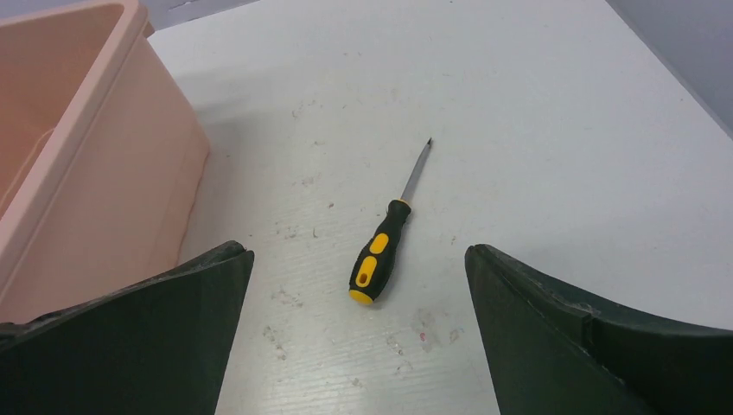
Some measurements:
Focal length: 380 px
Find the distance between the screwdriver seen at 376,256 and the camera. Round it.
approximately 26 cm
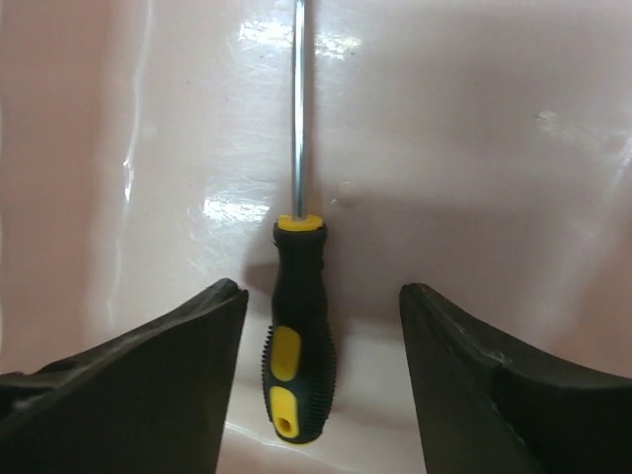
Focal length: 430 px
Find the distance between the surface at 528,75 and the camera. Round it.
approximately 12 cm
